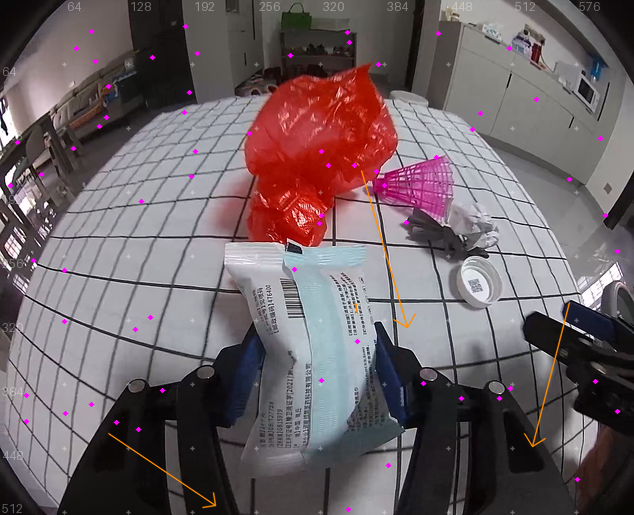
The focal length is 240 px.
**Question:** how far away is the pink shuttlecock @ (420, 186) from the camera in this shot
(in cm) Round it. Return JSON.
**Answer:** {"value_cm": 18}

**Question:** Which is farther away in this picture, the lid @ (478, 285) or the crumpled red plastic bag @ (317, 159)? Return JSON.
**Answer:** {"value": "lid"}

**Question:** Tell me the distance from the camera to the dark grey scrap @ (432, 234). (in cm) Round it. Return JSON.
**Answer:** {"value_cm": 18}

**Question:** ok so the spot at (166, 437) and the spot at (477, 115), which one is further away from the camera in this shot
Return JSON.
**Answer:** {"value": "spot at (477, 115)"}

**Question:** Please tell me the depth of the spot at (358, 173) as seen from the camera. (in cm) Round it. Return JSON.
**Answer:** {"value_cm": 15}

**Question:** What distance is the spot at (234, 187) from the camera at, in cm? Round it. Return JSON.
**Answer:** {"value_cm": 21}

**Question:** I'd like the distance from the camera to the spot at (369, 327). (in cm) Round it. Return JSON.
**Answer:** {"value_cm": 10}

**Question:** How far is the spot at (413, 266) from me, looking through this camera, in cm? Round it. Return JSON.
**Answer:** {"value_cm": 17}

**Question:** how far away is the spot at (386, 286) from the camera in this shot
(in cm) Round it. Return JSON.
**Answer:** {"value_cm": 16}

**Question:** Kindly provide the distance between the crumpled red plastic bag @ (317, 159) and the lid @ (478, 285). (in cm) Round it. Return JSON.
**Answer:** {"value_cm": 15}

